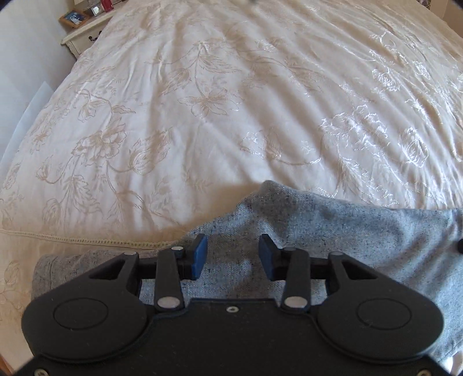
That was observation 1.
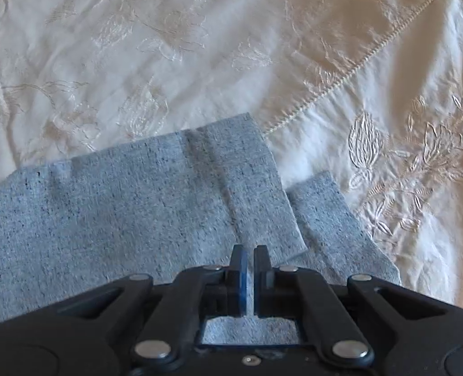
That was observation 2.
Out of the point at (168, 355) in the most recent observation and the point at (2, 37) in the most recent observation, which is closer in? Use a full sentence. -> Comparing the point at (168, 355) in the most recent observation and the point at (2, 37) in the most recent observation, the smaller distance from the camera belongs to the point at (168, 355) in the most recent observation.
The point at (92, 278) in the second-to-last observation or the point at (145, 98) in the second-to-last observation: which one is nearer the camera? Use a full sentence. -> The nearer to the camera, of the point at (92, 278) in the second-to-last observation and the point at (145, 98) in the second-to-last observation, is the point at (92, 278) in the second-to-last observation.
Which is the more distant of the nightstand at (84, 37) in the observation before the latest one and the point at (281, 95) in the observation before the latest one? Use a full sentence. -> Between the nightstand at (84, 37) in the observation before the latest one and the point at (281, 95) in the observation before the latest one, the one lying at greater depth is the nightstand at (84, 37) in the observation before the latest one.
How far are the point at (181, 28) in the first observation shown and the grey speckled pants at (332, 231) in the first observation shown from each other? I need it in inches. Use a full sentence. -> The distance from the point at (181, 28) in the first observation shown to the grey speckled pants at (332, 231) in the first observation shown is 18.7 inches.
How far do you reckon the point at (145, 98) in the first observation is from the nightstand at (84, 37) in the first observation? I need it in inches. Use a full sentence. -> From the point at (145, 98) in the first observation to the nightstand at (84, 37) in the first observation it is 56.4 inches.
